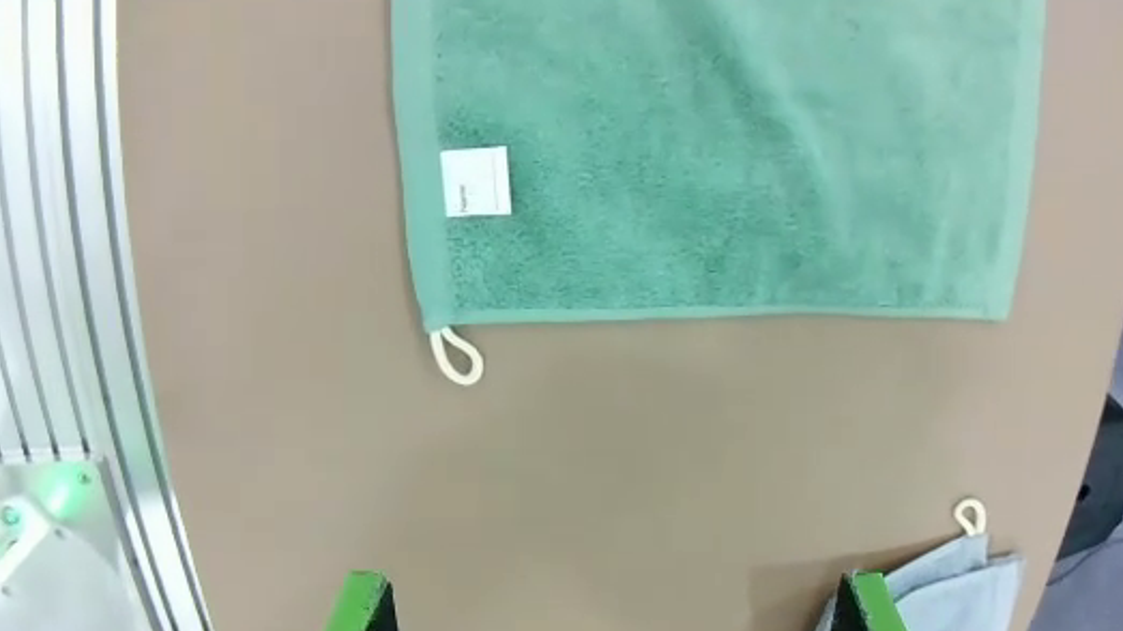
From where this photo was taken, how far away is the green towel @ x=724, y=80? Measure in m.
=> around 0.343 m
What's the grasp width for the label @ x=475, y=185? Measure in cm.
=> around 3.0 cm
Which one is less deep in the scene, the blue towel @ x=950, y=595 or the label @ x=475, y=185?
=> the label
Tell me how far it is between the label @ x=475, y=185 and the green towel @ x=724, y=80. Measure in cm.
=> around 12.7 cm
